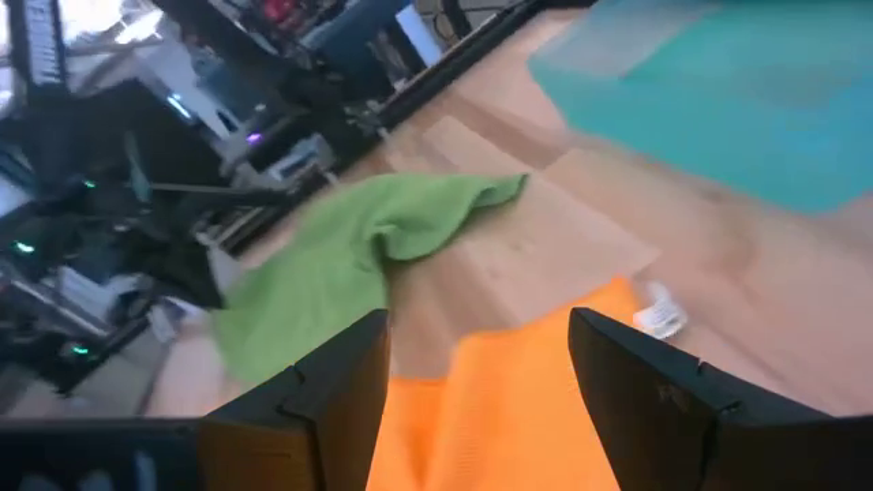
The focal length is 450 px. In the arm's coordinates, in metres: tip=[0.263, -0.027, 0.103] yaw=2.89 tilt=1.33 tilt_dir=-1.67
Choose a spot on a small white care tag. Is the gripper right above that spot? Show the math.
Small white care tag: pixel (662, 318)
Where the gripper would land: below the image
Offset right in the image ~ 0.043 m
Offset up in the image ~ 0.078 m
Image right, in the arm's axes = (cos(yaw), sin(yaw)) = (cos(2.89), sin(2.89)) = (-0.969, 0.249)
Image up, in the arm's axes = (-sin(yaw), cos(yaw)) = (-0.249, -0.969)
Move = offset right * image right + offset up * image up = 0.043 * (-0.969, 0.249) + 0.078 * (-0.249, -0.969) = (-0.061, -0.065) m
Target = tip + move = (0.263, -0.027) + (-0.061, -0.065) = (0.202, -0.092) m
Distance to move = sqrt((-0.061)**2 + (-0.065)**2) = 0.089 m
Lined up (within 0.02 m)? 0.089 >= 0.02, so no
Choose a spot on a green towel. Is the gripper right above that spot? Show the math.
Green towel: pixel (392, 218)
Where the gripper would land: below the image
Offset right in the image ~ -0.124 m
Offset up in the image ~ 0.269 m
Image right, in the arm's axes = (cos(yaw), sin(yaw)) = (cos(2.89), sin(2.89)) = (-0.969, 0.249)
Image up, in the arm's axes = (-sin(yaw), cos(yaw)) = (-0.249, -0.969)
Move = offset right * image right + offset up * image up = -0.124 * (-0.969, 0.249) + 0.269 * (-0.249, -0.969) = (0.053, -0.292) m
Target = tip + move = (0.263, -0.027) + (0.053, -0.292) = (0.316, -0.319) m
Distance to move = sqrt(0.053**2 + (-0.292)**2) = 0.297 m
Lined up (within 0.02 m)? 0.297 >= 0.02, so no
